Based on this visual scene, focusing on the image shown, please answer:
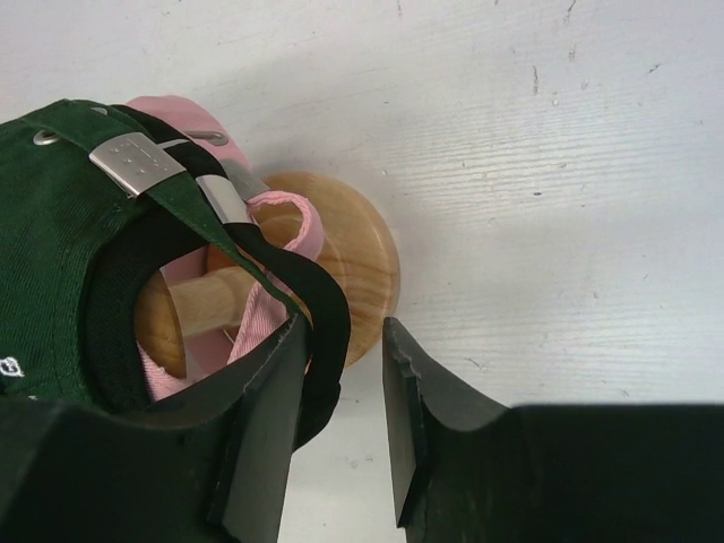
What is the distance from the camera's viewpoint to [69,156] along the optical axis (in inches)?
5.75

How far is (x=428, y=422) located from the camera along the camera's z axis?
66 millimetres

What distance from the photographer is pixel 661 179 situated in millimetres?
258

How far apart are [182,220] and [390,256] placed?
0.617 ft

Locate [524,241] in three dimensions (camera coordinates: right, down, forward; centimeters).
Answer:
(10.6, -2.4, 28.9)

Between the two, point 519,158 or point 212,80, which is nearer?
point 519,158

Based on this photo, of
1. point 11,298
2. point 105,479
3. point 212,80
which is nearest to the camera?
point 105,479

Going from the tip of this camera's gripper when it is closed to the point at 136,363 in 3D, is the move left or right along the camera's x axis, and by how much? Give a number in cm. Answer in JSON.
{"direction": "left", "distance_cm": 6.2}

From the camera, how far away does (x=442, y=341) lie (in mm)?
318

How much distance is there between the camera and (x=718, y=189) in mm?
249

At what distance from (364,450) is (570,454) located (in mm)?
347

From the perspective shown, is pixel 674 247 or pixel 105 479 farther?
pixel 674 247

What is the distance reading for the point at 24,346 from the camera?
0.396 ft

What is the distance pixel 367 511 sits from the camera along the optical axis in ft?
1.191

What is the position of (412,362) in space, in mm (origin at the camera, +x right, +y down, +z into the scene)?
(12, 19, 102)

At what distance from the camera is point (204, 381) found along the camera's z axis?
9.0 centimetres

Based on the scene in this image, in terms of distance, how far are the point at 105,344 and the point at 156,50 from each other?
327mm

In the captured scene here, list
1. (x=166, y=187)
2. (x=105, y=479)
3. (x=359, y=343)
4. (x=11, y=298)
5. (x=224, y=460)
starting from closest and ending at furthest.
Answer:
(x=105, y=479), (x=224, y=460), (x=11, y=298), (x=166, y=187), (x=359, y=343)

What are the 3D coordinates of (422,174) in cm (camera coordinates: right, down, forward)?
(4.1, -7.1, 30.5)

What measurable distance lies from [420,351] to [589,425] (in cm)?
7.7

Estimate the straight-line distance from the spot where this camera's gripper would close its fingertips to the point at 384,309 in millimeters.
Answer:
167

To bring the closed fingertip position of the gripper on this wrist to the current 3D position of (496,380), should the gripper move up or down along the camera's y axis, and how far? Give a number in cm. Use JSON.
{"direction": "down", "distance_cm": 5.5}

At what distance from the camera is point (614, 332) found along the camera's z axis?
0.279 metres

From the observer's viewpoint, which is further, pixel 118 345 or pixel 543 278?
pixel 543 278

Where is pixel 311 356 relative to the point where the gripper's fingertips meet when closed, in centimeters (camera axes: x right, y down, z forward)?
(-1.1, 1.1, 0.4)

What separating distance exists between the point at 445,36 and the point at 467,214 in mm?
116

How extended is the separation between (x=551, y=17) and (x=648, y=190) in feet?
0.391
